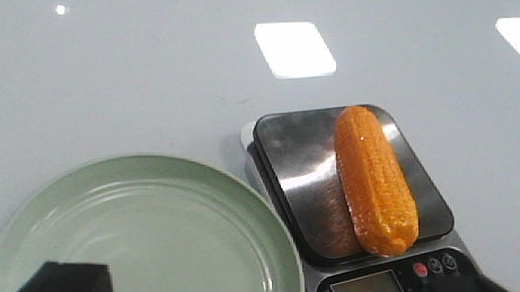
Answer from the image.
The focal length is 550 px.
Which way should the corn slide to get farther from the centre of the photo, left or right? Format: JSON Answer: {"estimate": "right"}
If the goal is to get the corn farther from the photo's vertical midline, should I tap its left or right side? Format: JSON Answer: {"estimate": "left"}
